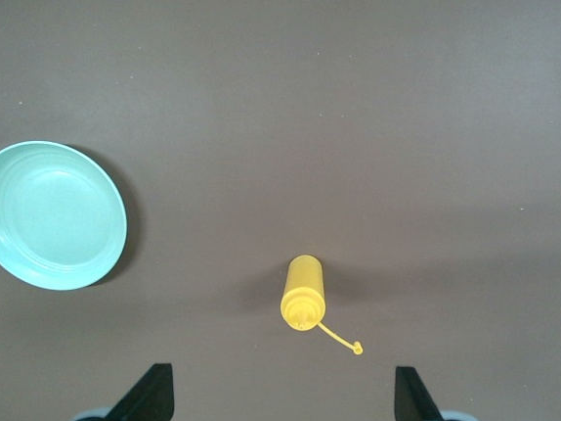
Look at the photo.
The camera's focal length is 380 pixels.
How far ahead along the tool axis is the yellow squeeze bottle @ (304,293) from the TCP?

Approximately 22.2 centimeters

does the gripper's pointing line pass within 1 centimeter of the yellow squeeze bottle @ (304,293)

Nope

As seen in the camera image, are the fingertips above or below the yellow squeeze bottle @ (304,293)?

Below

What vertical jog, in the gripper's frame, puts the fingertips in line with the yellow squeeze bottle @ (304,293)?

Down 2.4 centimeters

